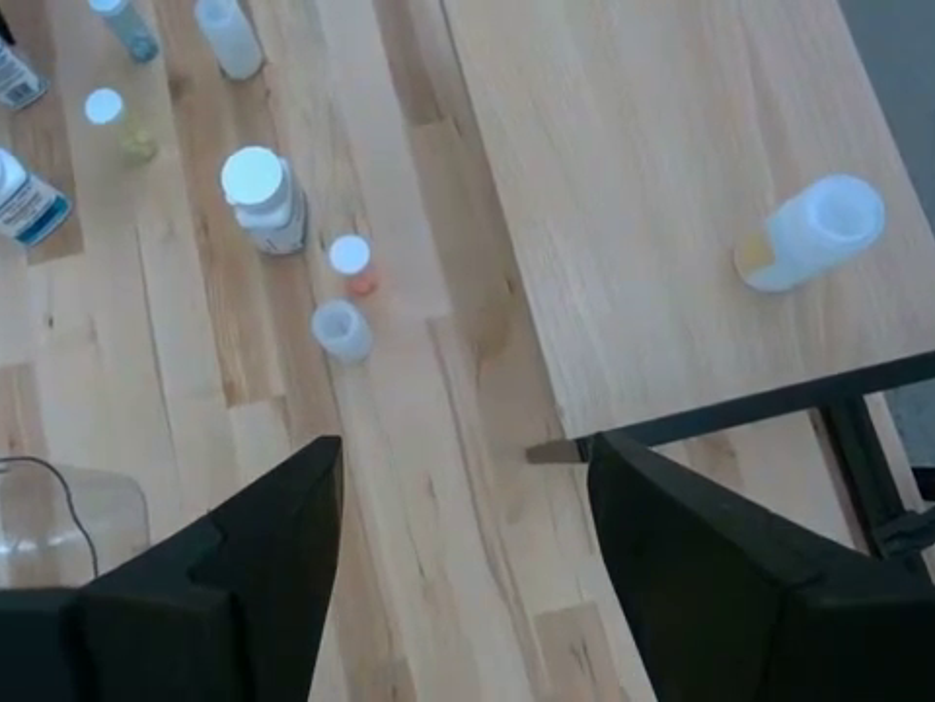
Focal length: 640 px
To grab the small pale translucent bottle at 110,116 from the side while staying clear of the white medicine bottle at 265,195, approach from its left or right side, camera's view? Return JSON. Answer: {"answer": "left"}
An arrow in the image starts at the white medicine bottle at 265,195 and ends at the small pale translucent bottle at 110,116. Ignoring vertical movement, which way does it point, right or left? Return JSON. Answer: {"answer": "left"}
